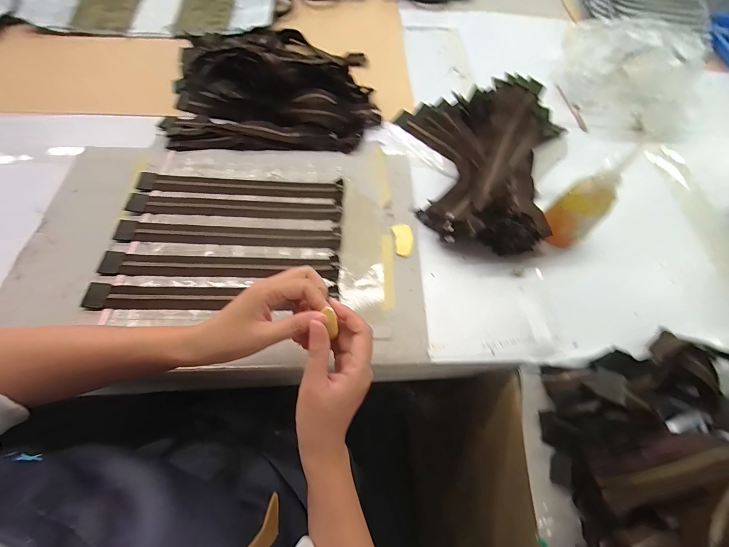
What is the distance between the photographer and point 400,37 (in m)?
0.718

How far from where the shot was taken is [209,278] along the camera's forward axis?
43.1 centimetres

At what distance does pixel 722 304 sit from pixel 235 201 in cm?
75.3

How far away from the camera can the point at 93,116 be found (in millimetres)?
545

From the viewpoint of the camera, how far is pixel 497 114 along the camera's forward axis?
53.7cm

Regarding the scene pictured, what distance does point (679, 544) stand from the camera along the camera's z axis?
0.264 meters

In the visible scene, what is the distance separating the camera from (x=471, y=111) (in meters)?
0.581

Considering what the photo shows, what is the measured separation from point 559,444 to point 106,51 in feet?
3.356

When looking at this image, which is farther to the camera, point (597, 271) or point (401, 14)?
point (401, 14)

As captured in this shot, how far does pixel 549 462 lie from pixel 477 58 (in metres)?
0.894

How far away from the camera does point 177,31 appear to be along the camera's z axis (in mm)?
650

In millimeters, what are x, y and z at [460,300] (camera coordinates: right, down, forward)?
(133, 38, 442)

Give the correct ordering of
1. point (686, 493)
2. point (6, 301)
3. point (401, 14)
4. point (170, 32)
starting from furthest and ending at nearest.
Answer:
1. point (401, 14)
2. point (170, 32)
3. point (6, 301)
4. point (686, 493)

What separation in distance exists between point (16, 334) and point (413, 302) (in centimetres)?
41.1

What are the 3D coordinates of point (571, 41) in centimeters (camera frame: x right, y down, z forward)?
(42.9, -48.1, 65.6)

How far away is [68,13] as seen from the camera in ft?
2.104

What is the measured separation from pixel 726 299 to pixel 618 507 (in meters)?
0.399

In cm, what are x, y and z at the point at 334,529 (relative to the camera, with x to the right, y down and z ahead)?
(-2.8, 23.3, 28.9)

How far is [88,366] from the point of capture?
11.13 inches

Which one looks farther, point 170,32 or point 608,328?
point 170,32

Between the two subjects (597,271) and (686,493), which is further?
(597,271)

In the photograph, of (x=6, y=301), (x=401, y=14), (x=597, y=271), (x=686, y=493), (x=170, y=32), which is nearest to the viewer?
(x=686, y=493)

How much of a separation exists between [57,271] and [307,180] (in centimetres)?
35.8
